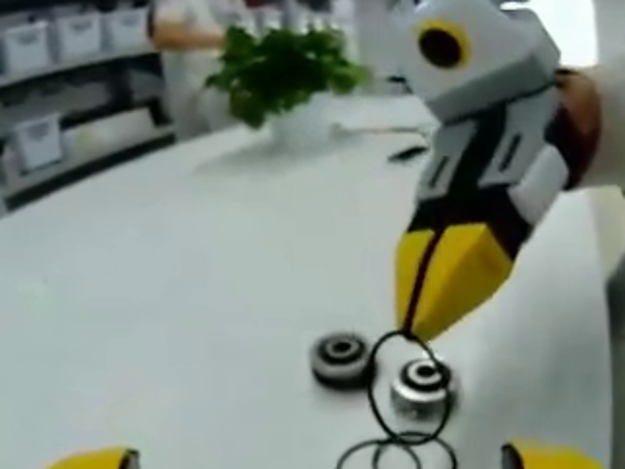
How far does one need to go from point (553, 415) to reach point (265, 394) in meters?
0.179

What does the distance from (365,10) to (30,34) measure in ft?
12.665

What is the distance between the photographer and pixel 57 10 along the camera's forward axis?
2.009m

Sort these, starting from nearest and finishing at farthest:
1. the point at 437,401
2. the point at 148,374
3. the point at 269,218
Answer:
the point at 437,401, the point at 148,374, the point at 269,218

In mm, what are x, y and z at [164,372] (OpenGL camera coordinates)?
(-108, -99, -277)

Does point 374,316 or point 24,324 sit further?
point 24,324

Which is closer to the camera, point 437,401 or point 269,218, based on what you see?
point 437,401

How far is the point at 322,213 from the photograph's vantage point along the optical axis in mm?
529

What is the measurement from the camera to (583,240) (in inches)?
14.92

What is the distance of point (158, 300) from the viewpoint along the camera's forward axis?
0.374 metres

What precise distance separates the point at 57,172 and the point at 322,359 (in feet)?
7.316

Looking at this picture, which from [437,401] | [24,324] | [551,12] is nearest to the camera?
[437,401]

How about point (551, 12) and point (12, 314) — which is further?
point (551, 12)

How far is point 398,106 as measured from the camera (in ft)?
4.635

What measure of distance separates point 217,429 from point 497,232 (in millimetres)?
190

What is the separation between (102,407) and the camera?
245 millimetres

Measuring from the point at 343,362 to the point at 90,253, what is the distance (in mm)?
422

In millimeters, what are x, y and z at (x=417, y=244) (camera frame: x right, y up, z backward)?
(46, -4, -176)

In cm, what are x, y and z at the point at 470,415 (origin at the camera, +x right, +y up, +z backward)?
(9.1, -10.3, -21.0)

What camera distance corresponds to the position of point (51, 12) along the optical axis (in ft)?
6.506

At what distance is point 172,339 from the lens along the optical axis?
31.4 centimetres

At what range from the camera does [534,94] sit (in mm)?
178

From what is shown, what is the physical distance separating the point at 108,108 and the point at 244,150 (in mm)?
2124
